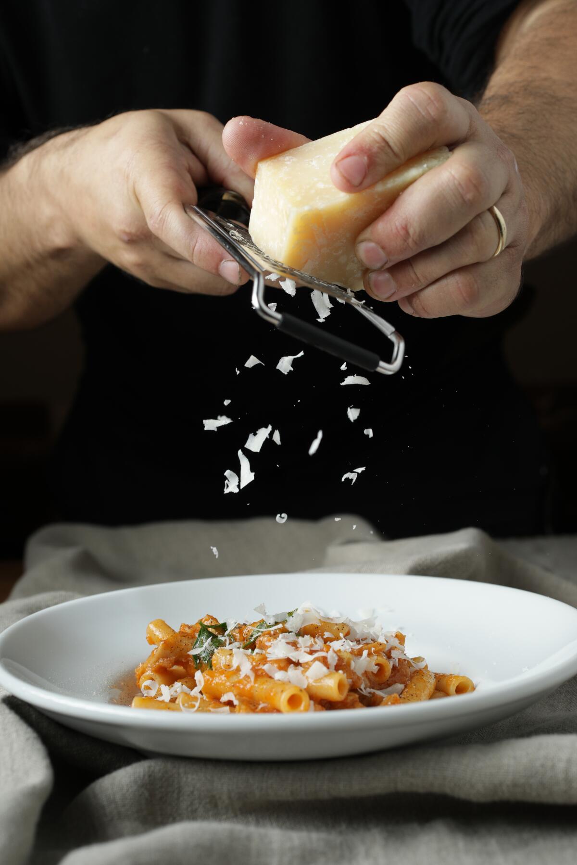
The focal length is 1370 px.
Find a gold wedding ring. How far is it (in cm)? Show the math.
Position in the image: (500, 229)
Edge pixels: (493, 204), (501, 252)
Apparent span = sqrt((501 - 493)**2 + (252 - 204)**2) = 49 px
Real span ~ 2.0 cm
Depth = focal length * real span / apparent span = 1370 * 2.0 / 49 = 55.9 cm
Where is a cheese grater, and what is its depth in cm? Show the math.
Position in the image: (260, 268)
Edge pixels: (198, 204), (390, 374)
Apparent span = sqrt((390 - 198)**2 + (374 - 204)**2) = 256 px
Real span ~ 9.9 cm
Depth = focal length * real span / apparent span = 1370 * 9.9 / 256 = 53.0 cm
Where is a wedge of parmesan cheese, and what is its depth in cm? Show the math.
Position in the image: (322, 208)
Edge pixels: (254, 240), (447, 150)
Apparent span = sqrt((447 - 254)**2 + (240 - 150)**2) = 213 px
Real span ~ 8.7 cm
Depth = focal length * real span / apparent span = 1370 * 8.7 / 213 = 56.0 cm
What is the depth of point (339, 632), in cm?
57.6
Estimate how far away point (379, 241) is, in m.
0.56
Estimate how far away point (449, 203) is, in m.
0.55
